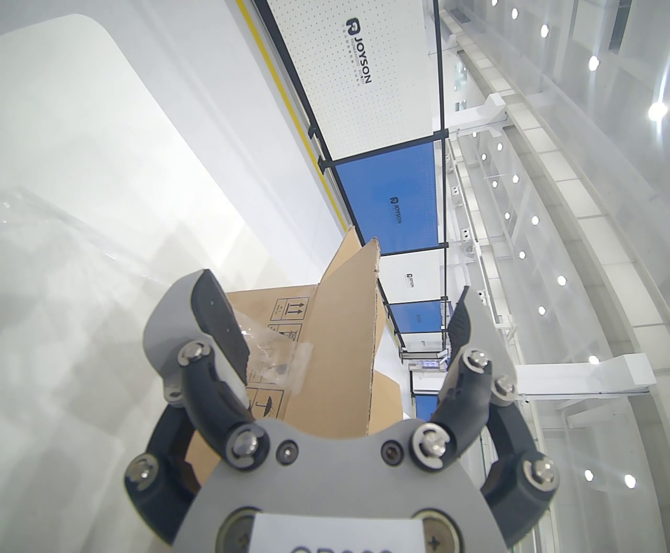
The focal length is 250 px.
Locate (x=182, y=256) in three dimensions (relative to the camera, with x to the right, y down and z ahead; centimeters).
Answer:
(-21.0, -2.7, 32.2)

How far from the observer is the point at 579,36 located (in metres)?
5.452

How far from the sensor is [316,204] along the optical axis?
2265 millimetres

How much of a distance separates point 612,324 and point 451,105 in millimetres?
8289

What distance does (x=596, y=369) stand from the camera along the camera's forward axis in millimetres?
5528

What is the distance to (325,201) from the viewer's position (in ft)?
8.175

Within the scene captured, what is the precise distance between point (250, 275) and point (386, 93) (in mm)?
2052

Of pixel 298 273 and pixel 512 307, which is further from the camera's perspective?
pixel 512 307

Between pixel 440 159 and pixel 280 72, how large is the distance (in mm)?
1598

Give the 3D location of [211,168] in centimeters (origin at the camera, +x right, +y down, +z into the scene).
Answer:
(-60.6, -50.1, 113.2)

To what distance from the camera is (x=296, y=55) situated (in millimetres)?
1716

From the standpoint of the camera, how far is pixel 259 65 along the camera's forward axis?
1559 millimetres

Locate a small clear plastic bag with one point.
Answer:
(275,352)

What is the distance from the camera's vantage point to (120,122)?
0.258 m

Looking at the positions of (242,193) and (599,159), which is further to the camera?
(599,159)

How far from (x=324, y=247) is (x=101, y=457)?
2.180m

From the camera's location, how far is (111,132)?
0.817 feet

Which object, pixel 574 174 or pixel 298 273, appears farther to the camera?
pixel 574 174
